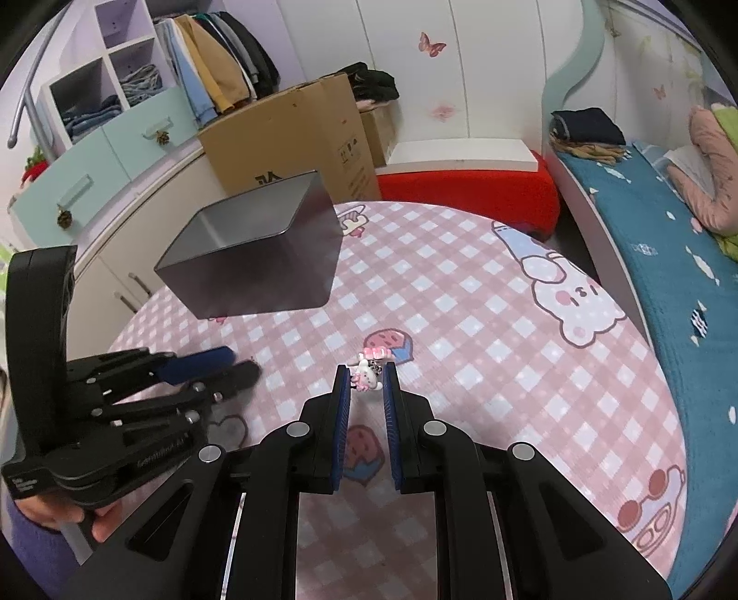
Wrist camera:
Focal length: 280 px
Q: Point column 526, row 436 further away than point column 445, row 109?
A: nope
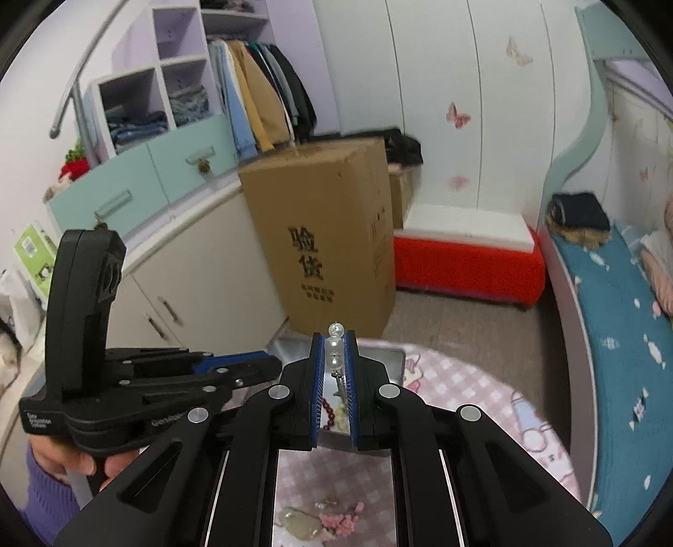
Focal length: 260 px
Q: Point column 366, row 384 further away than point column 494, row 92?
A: nope
